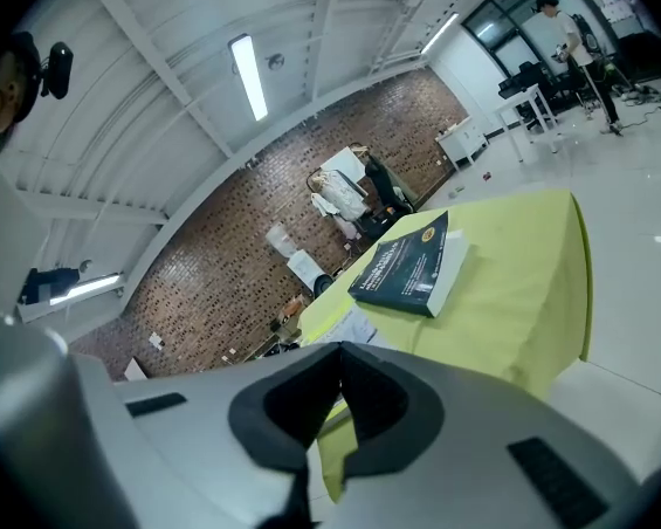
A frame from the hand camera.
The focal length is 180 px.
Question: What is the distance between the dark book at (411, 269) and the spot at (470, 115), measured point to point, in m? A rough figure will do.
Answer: 5.3 meters

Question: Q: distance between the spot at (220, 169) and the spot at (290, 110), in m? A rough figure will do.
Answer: 1.6 meters

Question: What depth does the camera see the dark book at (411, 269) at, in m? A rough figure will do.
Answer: 0.3 meters

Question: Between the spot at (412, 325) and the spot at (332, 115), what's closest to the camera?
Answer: the spot at (412, 325)

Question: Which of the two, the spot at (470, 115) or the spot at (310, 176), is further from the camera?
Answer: the spot at (470, 115)

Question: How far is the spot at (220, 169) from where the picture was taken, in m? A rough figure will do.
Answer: 2.4 meters

